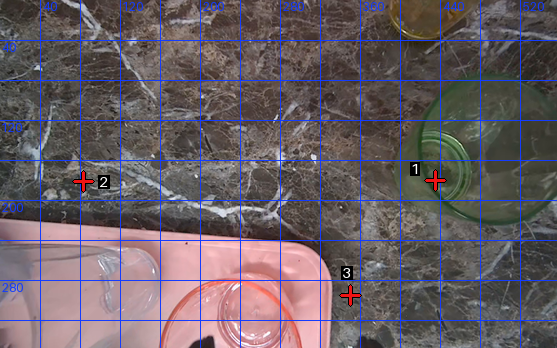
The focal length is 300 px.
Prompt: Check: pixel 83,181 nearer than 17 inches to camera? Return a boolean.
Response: true

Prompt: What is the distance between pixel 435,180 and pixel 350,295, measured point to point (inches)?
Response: 5

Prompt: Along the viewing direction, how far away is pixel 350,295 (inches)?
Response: 10

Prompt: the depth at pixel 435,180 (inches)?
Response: 10

